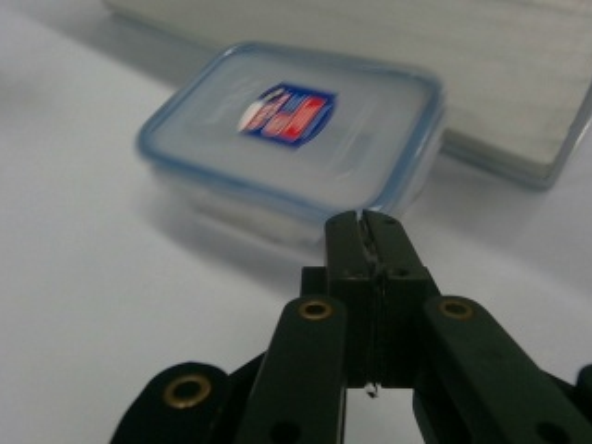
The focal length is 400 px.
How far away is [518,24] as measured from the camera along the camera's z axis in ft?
0.790

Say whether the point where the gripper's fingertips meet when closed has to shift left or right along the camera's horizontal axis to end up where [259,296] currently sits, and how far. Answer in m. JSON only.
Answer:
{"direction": "left", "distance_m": 0.033}

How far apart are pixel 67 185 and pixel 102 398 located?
0.140 m

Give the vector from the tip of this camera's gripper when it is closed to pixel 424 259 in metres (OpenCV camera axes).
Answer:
(0.042, 0.011, 0.069)

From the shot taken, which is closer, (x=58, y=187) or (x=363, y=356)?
(x=363, y=356)

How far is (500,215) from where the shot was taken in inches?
7.29

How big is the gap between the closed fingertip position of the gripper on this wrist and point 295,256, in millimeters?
86

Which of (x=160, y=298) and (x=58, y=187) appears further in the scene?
(x=58, y=187)

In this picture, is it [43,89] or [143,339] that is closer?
[143,339]

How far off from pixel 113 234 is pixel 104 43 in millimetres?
211

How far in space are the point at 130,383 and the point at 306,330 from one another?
140 mm

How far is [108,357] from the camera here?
7.25 inches

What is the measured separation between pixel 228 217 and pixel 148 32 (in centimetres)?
22.7

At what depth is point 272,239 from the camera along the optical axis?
0.202 metres

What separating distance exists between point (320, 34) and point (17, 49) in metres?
0.279

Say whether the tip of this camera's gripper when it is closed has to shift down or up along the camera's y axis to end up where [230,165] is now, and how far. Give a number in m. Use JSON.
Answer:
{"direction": "up", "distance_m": 0.030}

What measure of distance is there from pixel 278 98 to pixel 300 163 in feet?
0.137

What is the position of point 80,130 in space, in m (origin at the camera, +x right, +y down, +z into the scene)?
(-0.148, -0.063, 0.287)

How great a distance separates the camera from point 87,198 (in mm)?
246

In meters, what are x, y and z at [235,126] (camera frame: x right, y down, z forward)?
(-0.027, -0.043, 0.185)

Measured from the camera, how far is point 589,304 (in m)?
0.153

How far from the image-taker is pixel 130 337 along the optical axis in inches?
7.40

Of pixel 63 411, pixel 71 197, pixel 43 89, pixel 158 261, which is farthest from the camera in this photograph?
pixel 43 89

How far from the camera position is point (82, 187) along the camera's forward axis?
0.830 ft

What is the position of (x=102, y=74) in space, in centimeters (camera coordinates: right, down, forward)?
(-15.0, -11.5, 32.3)

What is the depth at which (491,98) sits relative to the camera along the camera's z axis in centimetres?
20.9

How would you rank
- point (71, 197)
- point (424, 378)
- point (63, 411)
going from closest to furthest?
point (424, 378) → point (63, 411) → point (71, 197)
